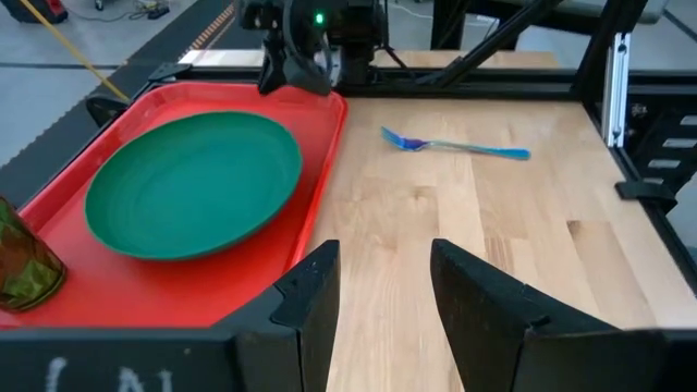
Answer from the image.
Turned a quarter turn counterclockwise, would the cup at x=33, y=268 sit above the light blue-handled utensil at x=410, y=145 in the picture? no
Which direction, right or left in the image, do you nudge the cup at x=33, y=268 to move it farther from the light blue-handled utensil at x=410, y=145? left
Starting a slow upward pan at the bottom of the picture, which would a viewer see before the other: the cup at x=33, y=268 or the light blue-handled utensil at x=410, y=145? the cup
